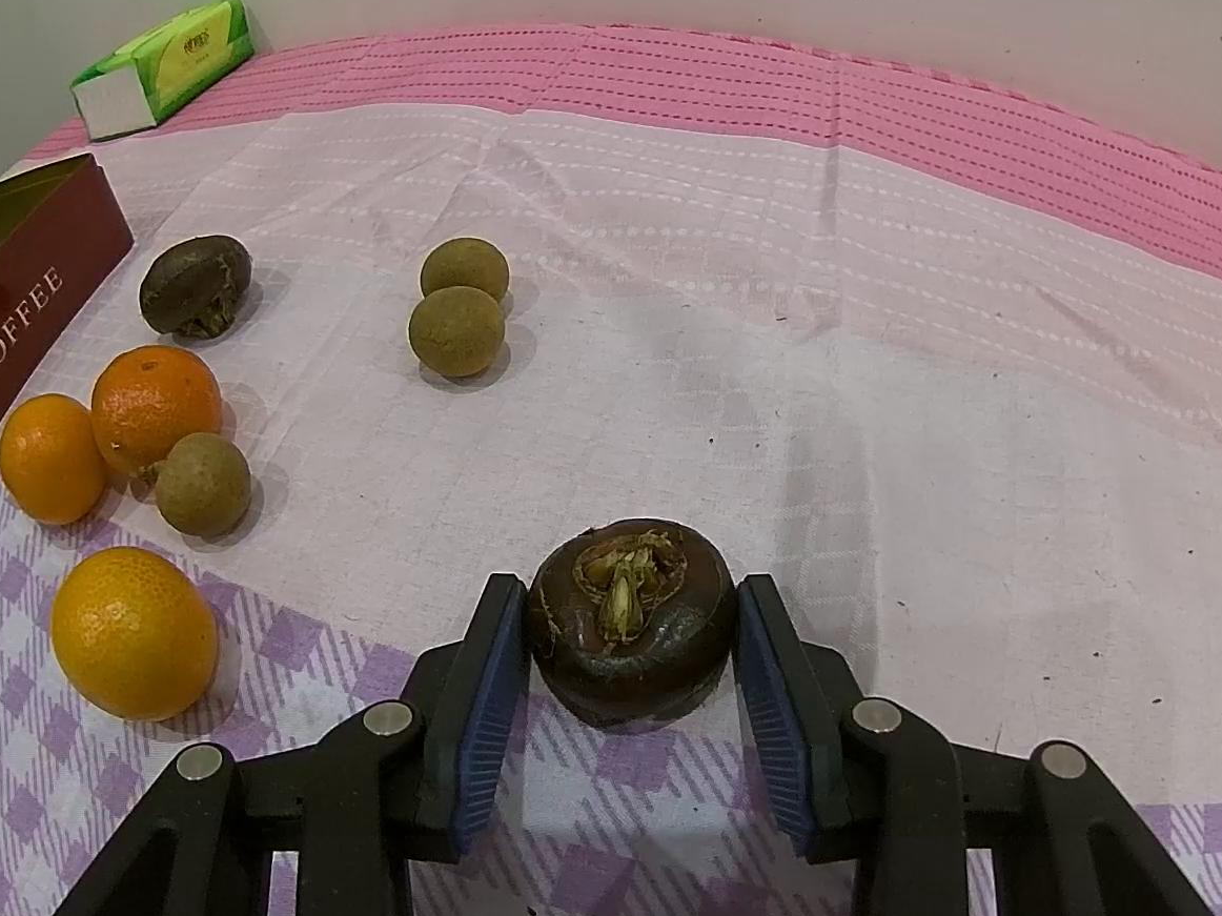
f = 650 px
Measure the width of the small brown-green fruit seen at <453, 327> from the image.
0.024 m.
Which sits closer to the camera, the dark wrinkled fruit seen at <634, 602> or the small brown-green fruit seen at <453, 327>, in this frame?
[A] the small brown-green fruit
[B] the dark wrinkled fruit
B
